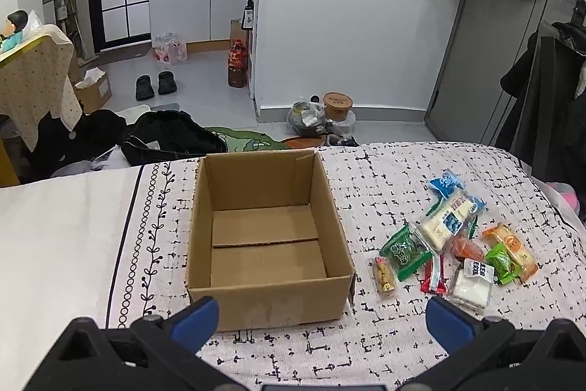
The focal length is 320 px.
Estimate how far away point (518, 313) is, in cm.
37.3
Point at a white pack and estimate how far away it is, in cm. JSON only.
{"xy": [473, 287], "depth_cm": 38.2}
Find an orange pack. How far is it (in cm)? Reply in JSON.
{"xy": [513, 248], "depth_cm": 43.0}
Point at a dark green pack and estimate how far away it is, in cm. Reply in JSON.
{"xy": [402, 252], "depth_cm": 40.3}
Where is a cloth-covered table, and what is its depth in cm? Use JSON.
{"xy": [413, 177], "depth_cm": 54.8}
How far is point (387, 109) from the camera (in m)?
1.594
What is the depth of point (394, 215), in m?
0.489
